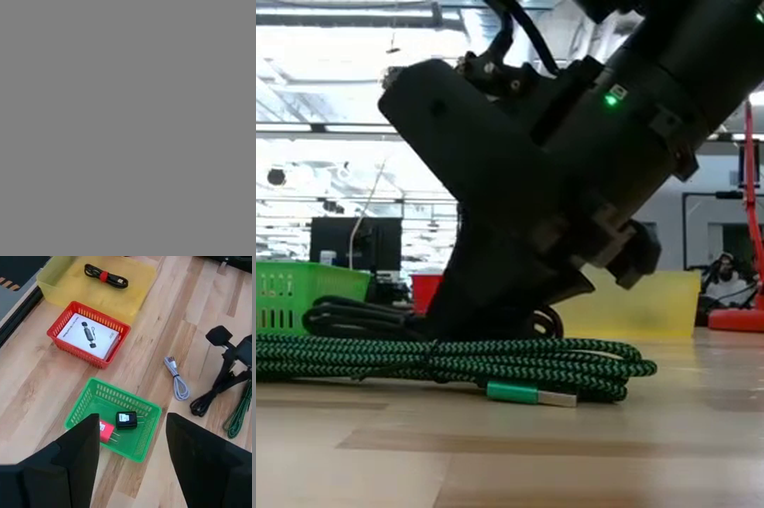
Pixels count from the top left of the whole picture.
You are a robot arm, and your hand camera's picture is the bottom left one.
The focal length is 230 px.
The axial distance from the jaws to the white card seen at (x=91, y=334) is 42.3 cm.
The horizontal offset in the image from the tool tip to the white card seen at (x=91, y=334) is 6.5 cm left.
